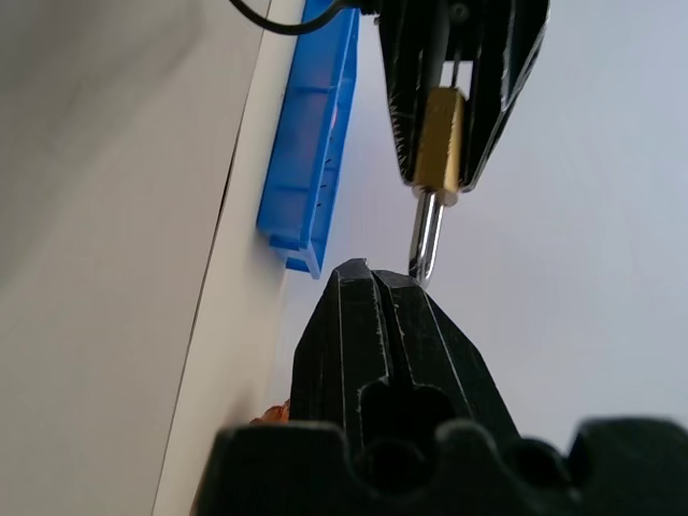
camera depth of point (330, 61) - 46 cm
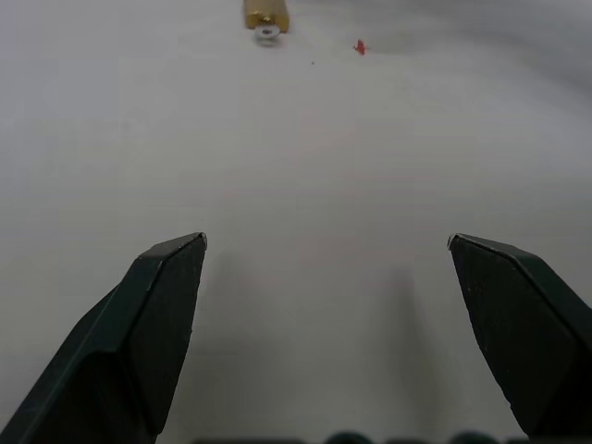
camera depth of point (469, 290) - 9 cm
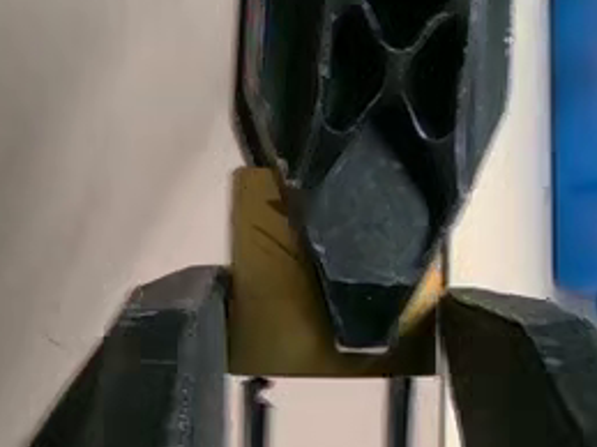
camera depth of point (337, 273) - 10 cm
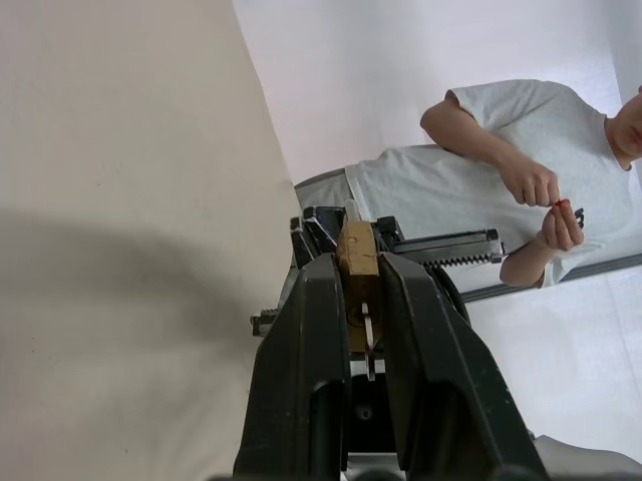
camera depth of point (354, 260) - 10 cm
